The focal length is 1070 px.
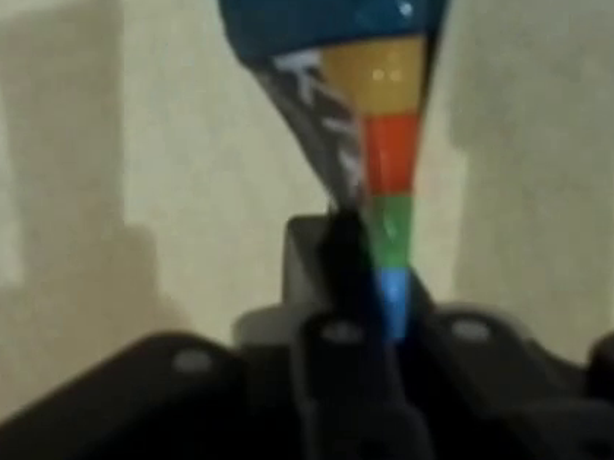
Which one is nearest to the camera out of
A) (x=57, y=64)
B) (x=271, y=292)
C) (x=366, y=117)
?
(x=366, y=117)

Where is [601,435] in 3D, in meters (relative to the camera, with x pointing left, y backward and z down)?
(-0.027, -0.106, 0.019)

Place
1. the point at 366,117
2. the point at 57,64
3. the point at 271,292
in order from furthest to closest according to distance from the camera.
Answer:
the point at 271,292, the point at 57,64, the point at 366,117

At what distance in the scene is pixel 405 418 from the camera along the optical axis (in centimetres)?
10.6

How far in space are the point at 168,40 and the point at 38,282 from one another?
64mm

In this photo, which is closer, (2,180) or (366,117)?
(366,117)

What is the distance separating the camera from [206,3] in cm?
23.0

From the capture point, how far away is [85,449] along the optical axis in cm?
10.2

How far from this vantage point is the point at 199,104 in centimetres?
23.6

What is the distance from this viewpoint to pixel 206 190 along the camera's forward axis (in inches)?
9.53

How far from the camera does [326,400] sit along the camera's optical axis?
0.109 metres

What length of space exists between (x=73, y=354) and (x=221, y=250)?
43 millimetres

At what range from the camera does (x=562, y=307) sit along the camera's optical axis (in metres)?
0.257

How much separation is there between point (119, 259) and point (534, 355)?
134 mm

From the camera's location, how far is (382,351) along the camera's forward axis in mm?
128

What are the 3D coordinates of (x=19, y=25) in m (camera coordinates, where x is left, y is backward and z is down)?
(0.063, -0.227, -0.045)

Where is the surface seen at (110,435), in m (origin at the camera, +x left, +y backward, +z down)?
(0.019, -0.105, 0.020)

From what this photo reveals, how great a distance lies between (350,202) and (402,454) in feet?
0.192

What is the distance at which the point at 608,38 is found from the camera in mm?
240

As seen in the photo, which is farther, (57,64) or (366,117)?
(57,64)

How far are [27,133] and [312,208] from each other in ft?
0.218

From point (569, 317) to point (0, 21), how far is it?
0.145m
